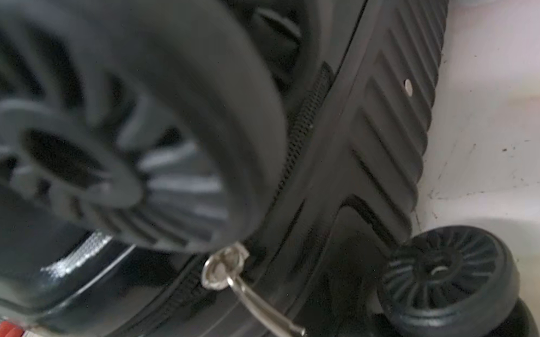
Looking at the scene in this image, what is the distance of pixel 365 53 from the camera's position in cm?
17.0

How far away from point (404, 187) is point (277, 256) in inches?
3.95

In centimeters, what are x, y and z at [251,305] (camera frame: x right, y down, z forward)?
(-0.5, 4.1, 12.0)

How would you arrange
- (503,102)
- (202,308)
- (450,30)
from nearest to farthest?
1. (202,308)
2. (503,102)
3. (450,30)

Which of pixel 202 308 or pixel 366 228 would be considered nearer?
pixel 202 308

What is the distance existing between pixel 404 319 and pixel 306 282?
1.50 inches

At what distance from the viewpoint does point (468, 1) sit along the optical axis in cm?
32.5

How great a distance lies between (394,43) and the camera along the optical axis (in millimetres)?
200

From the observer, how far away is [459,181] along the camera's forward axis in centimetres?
20.7

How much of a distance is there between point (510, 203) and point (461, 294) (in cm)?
8.0

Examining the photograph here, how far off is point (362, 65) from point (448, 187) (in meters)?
0.094

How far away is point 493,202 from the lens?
0.184 meters

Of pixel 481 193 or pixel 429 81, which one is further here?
pixel 429 81

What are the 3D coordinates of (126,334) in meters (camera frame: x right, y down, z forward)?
(-0.044, 0.048, 0.120)

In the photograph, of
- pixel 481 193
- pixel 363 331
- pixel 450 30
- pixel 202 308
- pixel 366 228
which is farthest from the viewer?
pixel 450 30

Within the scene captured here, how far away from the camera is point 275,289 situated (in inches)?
5.04

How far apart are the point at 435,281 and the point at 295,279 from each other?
0.054 metres

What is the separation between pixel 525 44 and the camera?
9.48 inches

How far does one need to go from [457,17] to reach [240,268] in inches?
12.50

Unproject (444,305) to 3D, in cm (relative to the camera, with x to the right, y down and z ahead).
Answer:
(6.3, 4.6, 12.6)

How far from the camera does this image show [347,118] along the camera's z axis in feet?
0.513

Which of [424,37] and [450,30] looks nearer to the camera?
[424,37]

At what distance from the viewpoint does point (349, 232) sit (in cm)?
15.7
